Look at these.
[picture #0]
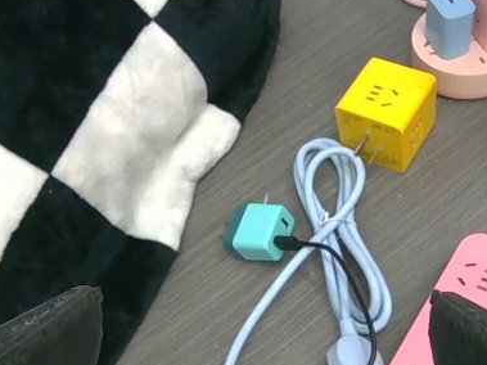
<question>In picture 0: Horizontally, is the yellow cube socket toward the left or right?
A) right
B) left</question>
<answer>A) right</answer>
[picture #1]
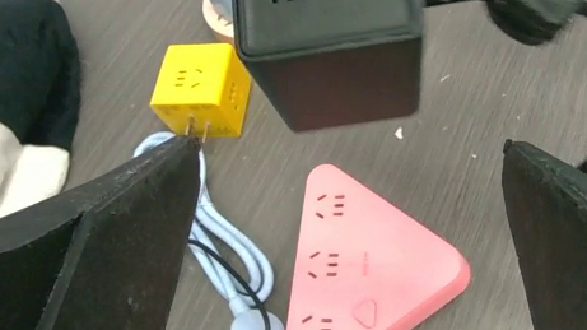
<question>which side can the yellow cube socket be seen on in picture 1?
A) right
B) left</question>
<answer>B) left</answer>
